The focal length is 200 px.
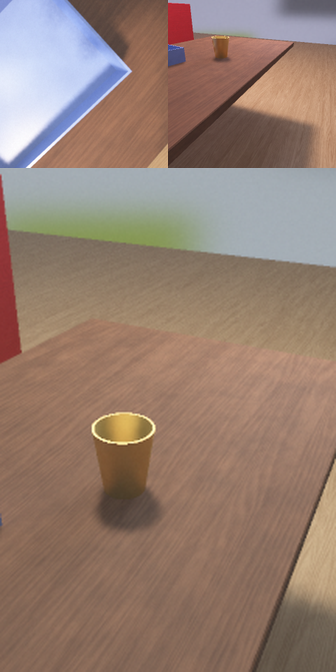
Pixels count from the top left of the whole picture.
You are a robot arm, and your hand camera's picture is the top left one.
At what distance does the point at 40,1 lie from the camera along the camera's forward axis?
0.895 ft

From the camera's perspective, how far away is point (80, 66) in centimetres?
28.6

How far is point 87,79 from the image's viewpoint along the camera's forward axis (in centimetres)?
28.8

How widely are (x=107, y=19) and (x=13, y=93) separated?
0.169 meters

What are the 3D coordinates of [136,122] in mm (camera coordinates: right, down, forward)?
(79, 59, 303)

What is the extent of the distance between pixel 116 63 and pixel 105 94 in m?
0.046

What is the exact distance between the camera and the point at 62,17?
0.910ft

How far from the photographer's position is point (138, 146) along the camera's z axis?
30.8cm

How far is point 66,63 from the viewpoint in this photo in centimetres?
28.3

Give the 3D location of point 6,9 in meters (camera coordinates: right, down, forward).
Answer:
(-0.105, -0.100, 0.270)

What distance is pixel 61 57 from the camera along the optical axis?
11.11 inches

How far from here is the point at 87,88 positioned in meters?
0.289

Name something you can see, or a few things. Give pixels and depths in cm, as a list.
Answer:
- bin (7, 84): 27.9 cm
